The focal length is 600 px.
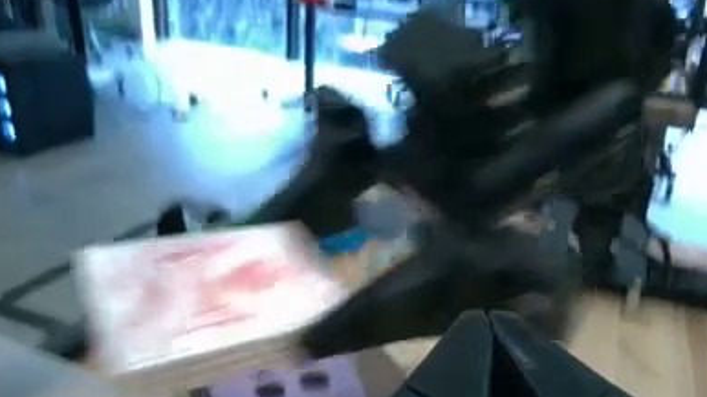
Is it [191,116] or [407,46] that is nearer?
[407,46]

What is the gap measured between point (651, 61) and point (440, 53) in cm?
11.9

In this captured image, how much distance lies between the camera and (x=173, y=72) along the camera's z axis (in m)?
4.960

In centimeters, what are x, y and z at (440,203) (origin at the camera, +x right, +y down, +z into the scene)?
(3.8, 0.2, 25.6)

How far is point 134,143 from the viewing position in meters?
3.717

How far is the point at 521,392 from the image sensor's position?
7.5 centimetres

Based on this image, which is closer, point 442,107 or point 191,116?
point 442,107

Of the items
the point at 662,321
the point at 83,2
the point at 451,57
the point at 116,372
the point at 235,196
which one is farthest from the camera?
the point at 83,2

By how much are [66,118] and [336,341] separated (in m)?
3.763

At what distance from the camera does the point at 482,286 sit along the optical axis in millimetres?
219

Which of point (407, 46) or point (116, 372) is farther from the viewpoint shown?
point (407, 46)

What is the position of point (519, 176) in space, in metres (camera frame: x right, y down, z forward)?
(0.073, -0.010, 0.253)

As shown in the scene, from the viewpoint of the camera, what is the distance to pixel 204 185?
124.11 inches

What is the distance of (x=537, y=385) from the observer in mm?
71

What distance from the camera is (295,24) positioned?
4851 mm

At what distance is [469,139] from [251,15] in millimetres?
4992

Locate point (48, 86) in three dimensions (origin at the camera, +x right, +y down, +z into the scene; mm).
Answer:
(-1617, -593, 3488)

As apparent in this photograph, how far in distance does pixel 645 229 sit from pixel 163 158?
3.200 m

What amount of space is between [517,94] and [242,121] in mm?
4163

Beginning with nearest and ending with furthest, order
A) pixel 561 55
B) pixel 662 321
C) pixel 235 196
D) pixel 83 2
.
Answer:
pixel 561 55
pixel 662 321
pixel 235 196
pixel 83 2

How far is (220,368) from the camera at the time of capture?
21.2 cm

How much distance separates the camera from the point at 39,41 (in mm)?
3685

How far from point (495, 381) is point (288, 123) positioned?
4.369m
